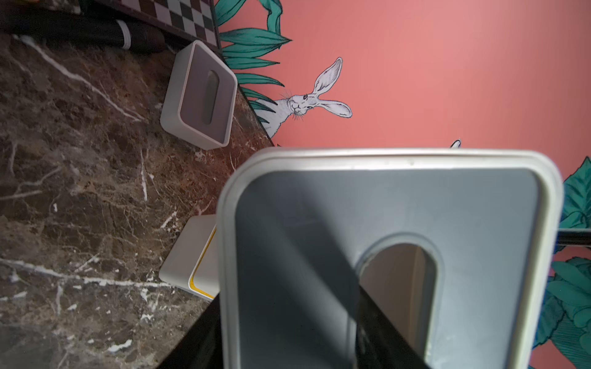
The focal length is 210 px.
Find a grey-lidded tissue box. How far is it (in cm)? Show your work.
Pixel: (198, 108)
Endpoints: (190, 143), (214, 53)
Apparent span = √((214 − 190)² + (143 − 53)²) = 93 px
Real span ≈ 19.1 cm
Distance from the camera = focal length × real span ÷ apparent span = 210 × 19.1 ÷ 93 = 43.1 cm
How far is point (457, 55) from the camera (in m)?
0.46
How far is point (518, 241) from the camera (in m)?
0.07
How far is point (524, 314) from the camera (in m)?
0.08
